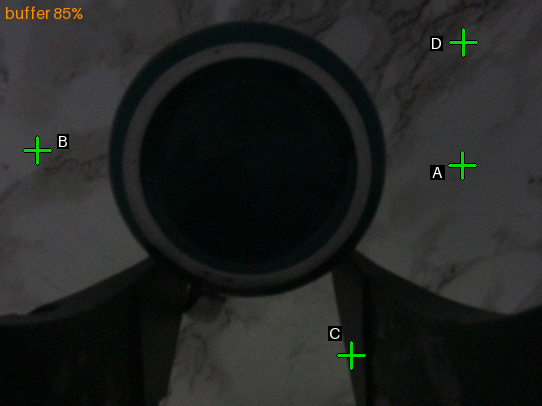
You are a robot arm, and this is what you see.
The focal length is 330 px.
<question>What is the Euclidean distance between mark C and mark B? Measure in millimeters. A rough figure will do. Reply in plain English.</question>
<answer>Mark B lies at a distance from mark C of about 180 mm.</answer>
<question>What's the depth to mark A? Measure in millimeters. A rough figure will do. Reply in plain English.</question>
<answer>From the viewpoint of this photo, mark A is 182 mm away.</answer>
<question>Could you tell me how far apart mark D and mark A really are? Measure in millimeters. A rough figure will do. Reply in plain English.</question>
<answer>Mark D and mark A are 63 mm apart.</answer>
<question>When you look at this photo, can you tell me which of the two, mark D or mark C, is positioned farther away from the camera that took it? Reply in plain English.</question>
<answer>Checking mark D against mark C, the farther from the camera turns out to be mark D.</answer>
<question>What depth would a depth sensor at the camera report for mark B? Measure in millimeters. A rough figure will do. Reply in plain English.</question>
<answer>Mark B sits 171 mm from the camera.</answer>
